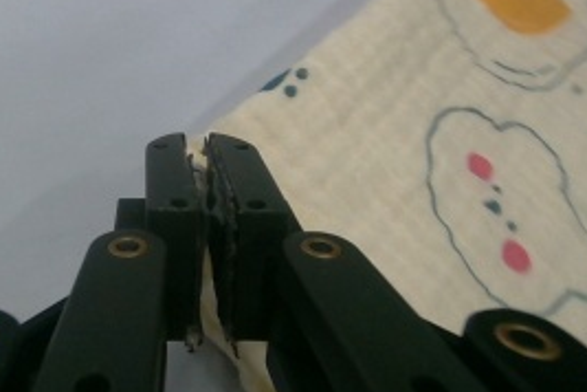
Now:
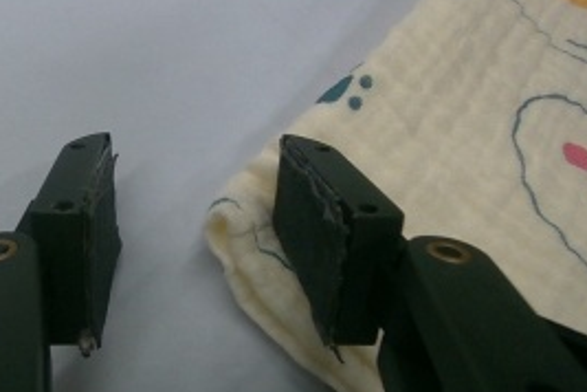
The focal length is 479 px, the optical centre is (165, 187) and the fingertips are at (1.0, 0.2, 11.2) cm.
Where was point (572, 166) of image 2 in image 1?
[473, 174]
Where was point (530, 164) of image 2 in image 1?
[437, 167]
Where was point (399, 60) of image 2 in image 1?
[335, 56]
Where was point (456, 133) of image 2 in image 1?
[379, 129]
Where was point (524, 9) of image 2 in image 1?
[457, 28]
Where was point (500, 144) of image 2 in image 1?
[415, 145]
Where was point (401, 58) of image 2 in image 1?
[337, 55]
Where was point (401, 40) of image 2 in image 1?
[338, 39]
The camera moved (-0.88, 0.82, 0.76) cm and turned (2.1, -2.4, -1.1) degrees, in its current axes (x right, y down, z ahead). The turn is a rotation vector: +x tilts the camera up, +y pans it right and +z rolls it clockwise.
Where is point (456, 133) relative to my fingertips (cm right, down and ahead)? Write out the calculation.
Same point in image 1: (379, 129)
Lens distortion: small
Without the rotation = (379, 129) rotated by (-2.1, 2.4, 1.1) degrees = (404, 150)
Shift in x = 404 - 456 = -52 px
Pixels from centre = 404 - 165 = 239 px
Depth = (focal length * move right - pixels from centre * move ahead) / shift = (479 * (-0.88) - 239 * 0.76) / (-52) = (-421.52 - 181.64) / (-52) = -603.16 / (-52) = 11.6 cm
Right of the camera = (x - centre x) * depth / focal length = (456 - 165) * 11.6 / 479 = 7.0 cm
Down from the camera = (y - centre y) * depth / focal length = (133 - 187) * 11.6 / 479 = -1.3 cm
Offset = (right, down, depth) - fingertips = (7.0, -1.3, 11.6) - (1.0, 0.2, 11.2) = (6.0, -1.5, 0.4) cm
If I closed now, would that point be between the fingertips? no
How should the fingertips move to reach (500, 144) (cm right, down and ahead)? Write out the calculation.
Same point in image 1: (415, 145)
Lens distortion: small
Without the rotation = (415, 145) rotated by (-2.1, 2.4, 1.1) degrees = (441, 167)
Shift in x = 441 - 500 = -59 px
Pixels from centre = 441 - 165 = 276 px
Depth = (focal length * move right - pixels from centre * move ahead) / shift = (479 * (-0.88) - 276 * 0.76) / (-59) = (-421.52 - 209.76) / (-59) = -631.28 / (-59) = 10.7 cm
Right of the camera = (x - centre x) * depth / focal length = (500 - 165) * 10.7 / 479 = 7.5 cm
Down from the camera = (y - centre y) * depth / focal length = (144 - 187) * 10.7 / 479 = -1.0 cm
Offset = (right, down, depth) - fingertips = (7.5, -1.0, 10.7) - (1.0, 0.2, 11.2) = (6.5, -1.2, -0.5) cm
If I closed now, would that point be between the fingertips? no
